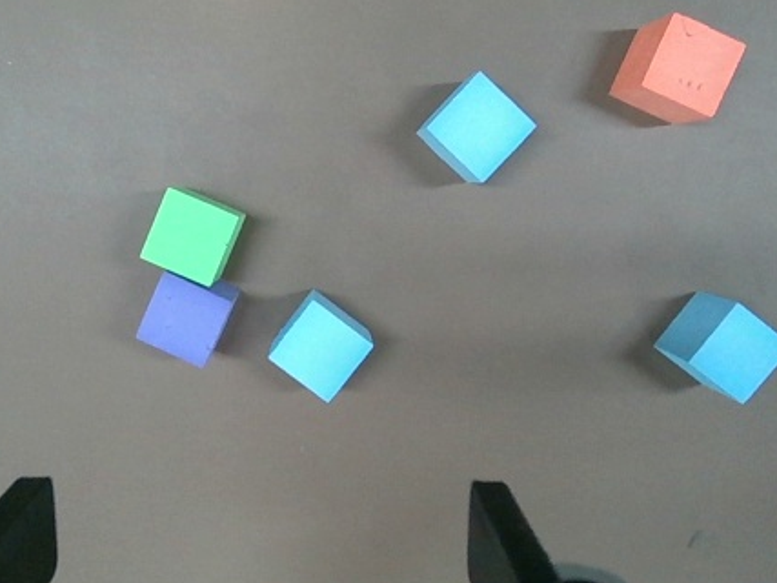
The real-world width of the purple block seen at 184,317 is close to 2.4 inches.
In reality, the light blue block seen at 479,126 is 2.6 inches wide.
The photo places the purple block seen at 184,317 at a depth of 22.0 inches.
